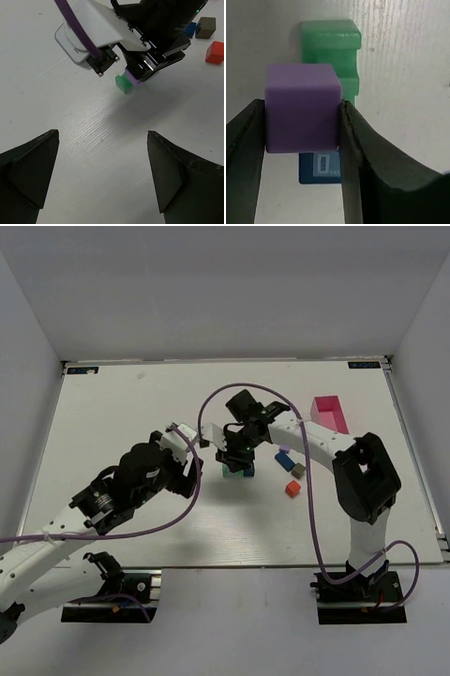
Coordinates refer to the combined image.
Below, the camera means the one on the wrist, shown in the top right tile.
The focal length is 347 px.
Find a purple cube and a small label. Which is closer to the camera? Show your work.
Purple cube: pixel (302, 103), depth ≈ 13.4 cm
Small label: pixel (319, 167), depth ≈ 19.3 cm
Comparison: 13.4 < 19.3
Closer to the camera: purple cube
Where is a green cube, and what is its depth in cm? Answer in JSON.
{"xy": [333, 40], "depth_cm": 17.2}
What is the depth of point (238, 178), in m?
0.094
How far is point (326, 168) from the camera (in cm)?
19.4
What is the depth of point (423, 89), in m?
0.212
